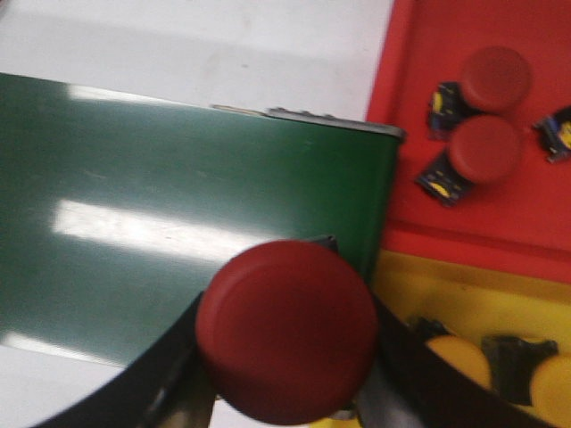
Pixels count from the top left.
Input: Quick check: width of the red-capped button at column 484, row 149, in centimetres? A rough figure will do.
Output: 4 cm.
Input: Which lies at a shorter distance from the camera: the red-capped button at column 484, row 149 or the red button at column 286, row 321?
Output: The red button.
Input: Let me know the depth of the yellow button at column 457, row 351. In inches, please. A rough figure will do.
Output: 9 in.
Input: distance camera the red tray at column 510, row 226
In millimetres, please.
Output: 299 mm.
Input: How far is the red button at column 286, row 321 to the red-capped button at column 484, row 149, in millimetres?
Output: 188 mm.
